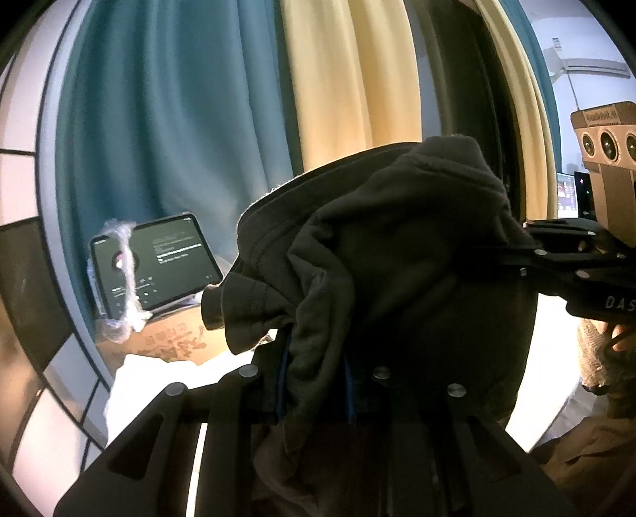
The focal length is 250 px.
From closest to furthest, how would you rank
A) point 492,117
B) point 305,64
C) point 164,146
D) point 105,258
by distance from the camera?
point 105,258
point 164,146
point 305,64
point 492,117

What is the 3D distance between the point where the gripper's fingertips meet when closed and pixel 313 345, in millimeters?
46

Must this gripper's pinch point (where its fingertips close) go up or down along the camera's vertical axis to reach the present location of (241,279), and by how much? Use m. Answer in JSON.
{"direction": "up", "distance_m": 0.028}

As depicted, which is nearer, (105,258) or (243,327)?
(243,327)

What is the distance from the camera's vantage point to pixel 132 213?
407mm

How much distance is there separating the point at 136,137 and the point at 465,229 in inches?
22.34

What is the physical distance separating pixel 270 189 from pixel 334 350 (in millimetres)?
456

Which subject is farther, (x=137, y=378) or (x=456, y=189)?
(x=137, y=378)

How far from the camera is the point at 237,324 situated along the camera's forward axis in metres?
0.103

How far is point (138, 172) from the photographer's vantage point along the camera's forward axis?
386 mm

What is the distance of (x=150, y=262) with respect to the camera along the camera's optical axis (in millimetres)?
349

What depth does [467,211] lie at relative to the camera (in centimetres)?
9.1

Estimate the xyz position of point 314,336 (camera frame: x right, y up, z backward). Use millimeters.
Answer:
(-1, -26, -86)

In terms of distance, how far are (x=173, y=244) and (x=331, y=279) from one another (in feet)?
1.330

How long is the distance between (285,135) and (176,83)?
0.276 meters

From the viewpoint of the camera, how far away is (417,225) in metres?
0.098

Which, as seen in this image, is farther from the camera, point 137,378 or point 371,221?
point 137,378

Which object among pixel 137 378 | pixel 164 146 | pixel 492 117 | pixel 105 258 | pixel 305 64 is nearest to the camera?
pixel 137 378

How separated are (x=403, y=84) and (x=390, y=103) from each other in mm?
69

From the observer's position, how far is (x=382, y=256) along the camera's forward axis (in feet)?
0.330

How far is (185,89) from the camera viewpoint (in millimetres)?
349

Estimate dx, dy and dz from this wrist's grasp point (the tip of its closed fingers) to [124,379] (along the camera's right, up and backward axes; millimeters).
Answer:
(-270, -128, -106)

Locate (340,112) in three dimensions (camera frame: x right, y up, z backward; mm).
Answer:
(55, 342, -478)

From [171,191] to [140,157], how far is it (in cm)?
11.2

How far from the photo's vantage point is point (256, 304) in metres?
0.102

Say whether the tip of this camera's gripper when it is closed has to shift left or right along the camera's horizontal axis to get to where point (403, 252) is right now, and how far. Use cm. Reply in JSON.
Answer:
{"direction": "right", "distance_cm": 3.7}

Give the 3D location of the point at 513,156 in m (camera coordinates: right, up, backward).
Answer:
(0.980, 0.531, -0.832)
